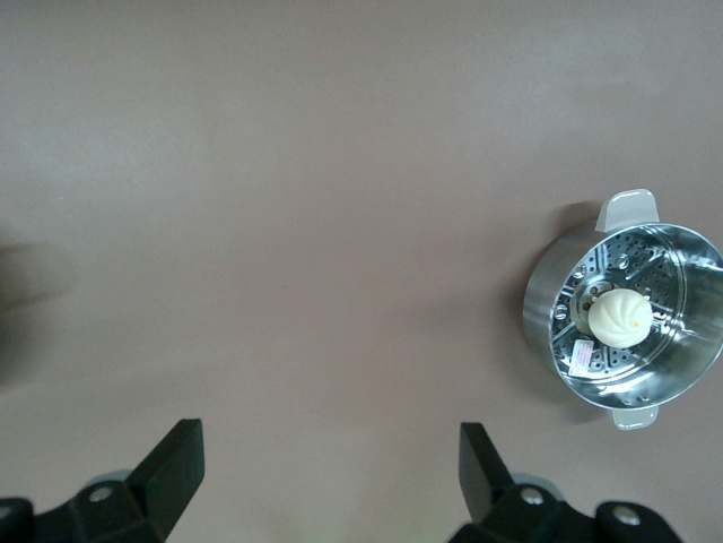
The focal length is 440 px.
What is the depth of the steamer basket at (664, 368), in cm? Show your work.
Real span ≈ 25.0 cm
Edges: (564, 379), (697, 234)
Apparent span = √((697 - 564)² + (379 - 234)²) = 197 px
Depth = focal length × real span / apparent span = 440 × 25.0 / 197 = 55.8 cm
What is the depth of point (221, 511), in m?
0.621
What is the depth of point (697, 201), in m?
0.584
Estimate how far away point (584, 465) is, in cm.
65.7
